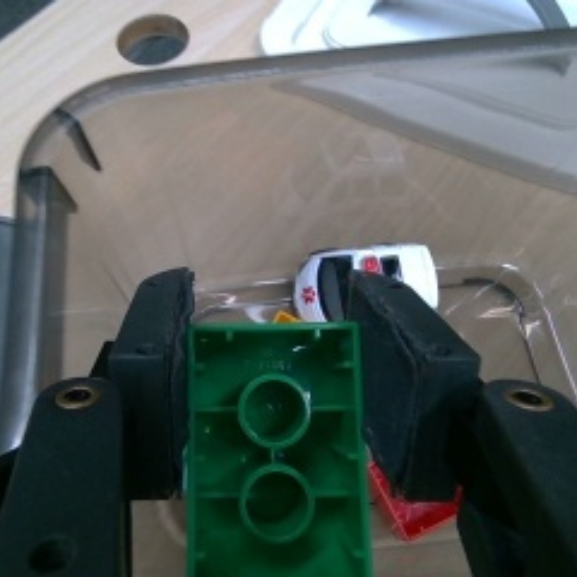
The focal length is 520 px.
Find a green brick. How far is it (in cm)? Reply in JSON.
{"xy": [277, 479], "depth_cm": 8.3}
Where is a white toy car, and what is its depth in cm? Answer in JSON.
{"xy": [400, 260], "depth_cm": 22.3}
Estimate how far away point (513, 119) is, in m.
0.19
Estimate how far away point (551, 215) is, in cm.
28.5
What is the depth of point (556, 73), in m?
0.17
